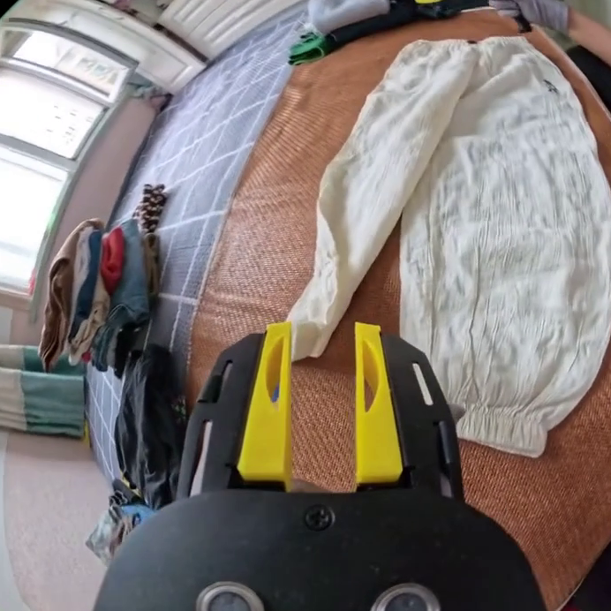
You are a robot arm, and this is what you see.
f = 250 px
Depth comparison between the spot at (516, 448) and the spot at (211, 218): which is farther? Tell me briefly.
It's the spot at (211, 218).
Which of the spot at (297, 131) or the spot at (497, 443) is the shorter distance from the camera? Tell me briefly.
The spot at (497, 443), I think.
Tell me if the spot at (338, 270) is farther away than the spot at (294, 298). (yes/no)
no
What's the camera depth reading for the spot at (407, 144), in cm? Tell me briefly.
The depth is 33.4 centimeters.
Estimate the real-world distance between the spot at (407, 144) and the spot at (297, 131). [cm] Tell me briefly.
Roughly 33.1 centimeters.
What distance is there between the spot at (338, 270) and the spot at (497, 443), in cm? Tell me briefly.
29.9 centimeters or so.
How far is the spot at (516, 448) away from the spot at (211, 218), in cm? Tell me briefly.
Roughly 77.9 centimeters.
